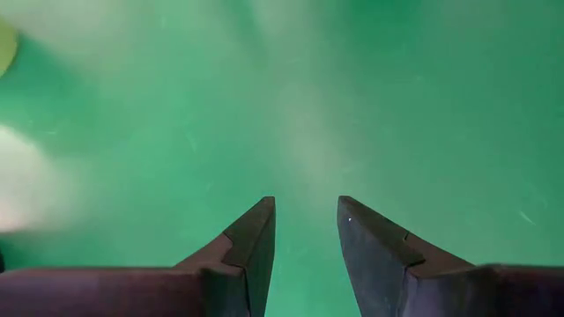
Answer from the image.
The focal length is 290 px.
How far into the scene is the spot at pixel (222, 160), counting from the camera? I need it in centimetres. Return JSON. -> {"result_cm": 24.9}
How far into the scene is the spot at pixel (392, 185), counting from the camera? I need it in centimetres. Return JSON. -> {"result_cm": 21.8}
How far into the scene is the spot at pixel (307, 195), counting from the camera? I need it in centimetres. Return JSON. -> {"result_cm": 22.7}
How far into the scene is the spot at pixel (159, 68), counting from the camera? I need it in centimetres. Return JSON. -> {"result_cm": 29.5}
